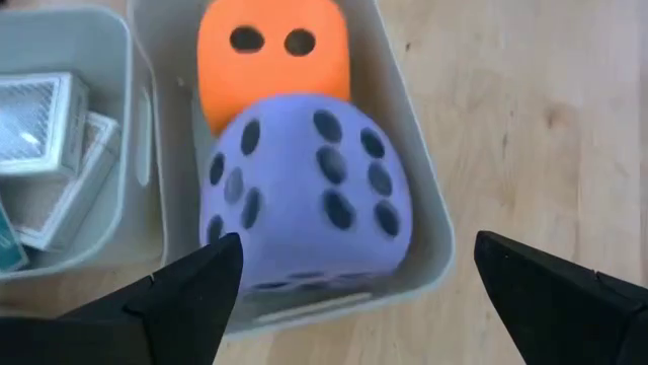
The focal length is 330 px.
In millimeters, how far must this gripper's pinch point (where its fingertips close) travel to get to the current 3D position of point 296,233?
31

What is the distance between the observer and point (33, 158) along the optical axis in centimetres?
19.1

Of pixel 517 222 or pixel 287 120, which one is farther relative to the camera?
pixel 517 222

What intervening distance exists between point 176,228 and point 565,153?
0.29 m

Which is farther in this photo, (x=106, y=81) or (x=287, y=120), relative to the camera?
(x=106, y=81)

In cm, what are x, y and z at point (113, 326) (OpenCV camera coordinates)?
(-3.4, 2.3, 5.2)

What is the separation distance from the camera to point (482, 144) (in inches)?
10.07

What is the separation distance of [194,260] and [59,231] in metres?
0.18

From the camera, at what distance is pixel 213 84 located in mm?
167

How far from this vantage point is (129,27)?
0.576ft

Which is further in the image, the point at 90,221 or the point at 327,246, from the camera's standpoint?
the point at 90,221

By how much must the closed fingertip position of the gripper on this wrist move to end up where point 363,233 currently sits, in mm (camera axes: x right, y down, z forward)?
(6, 1, 29)

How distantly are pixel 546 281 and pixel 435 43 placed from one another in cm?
25.7

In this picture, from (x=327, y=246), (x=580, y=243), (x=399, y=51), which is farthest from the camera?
(x=399, y=51)

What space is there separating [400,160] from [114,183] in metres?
0.19

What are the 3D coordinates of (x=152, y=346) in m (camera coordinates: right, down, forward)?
(-0.033, 0.030, 0.062)

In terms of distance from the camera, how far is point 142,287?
0.227 ft

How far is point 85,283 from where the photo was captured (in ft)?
0.70

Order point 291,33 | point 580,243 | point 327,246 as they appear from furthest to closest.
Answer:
point 580,243 > point 291,33 > point 327,246

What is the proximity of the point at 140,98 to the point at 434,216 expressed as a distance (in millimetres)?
169

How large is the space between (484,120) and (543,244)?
4.07 inches

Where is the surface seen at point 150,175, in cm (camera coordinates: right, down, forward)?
(-9.9, -0.6, 18.3)

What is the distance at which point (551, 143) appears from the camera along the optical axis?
0.26 m

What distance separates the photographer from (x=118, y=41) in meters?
0.19

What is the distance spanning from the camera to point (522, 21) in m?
0.29

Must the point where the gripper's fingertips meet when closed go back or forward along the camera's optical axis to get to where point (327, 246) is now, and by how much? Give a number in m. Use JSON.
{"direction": "forward", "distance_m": 0.024}

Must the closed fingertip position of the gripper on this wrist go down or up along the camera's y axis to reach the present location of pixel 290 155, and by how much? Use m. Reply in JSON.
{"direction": "up", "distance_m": 0.032}
